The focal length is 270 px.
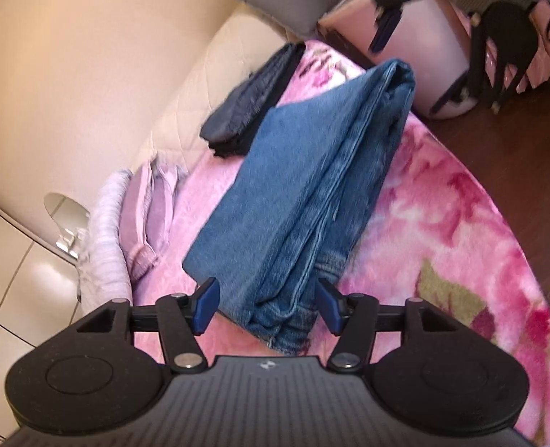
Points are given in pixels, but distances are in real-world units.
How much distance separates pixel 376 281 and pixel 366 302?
0.298 ft

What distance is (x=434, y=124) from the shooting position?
0.854 meters

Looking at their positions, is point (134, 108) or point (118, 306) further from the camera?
point (134, 108)

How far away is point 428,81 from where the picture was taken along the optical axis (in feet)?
2.196

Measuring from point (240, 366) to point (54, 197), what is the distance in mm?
1859

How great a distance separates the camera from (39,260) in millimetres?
1431

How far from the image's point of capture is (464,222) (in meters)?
0.140

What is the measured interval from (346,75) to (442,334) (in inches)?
17.36

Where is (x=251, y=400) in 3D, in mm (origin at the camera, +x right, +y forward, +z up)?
(-5, 49, -38)

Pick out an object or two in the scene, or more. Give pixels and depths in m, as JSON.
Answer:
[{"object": "dark folded garment", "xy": [250, 96], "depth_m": 0.595}, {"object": "pale tub", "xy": [438, 67], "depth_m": 0.614}, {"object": "cream quilted headboard", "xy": [186, 107], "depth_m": 0.902}, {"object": "pink floral blanket", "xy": [452, 211], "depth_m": 0.151}]

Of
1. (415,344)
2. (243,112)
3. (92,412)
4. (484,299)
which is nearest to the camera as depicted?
(92,412)

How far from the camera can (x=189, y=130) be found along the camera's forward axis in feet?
3.127

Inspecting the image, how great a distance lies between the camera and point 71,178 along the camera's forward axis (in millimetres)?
1213

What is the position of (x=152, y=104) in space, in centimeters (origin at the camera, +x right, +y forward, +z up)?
(-56.3, 106.3, 55.1)

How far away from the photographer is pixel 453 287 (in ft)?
0.415

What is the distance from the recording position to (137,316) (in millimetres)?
87

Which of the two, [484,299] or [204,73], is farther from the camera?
[204,73]

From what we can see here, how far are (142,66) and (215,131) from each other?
70.8 centimetres
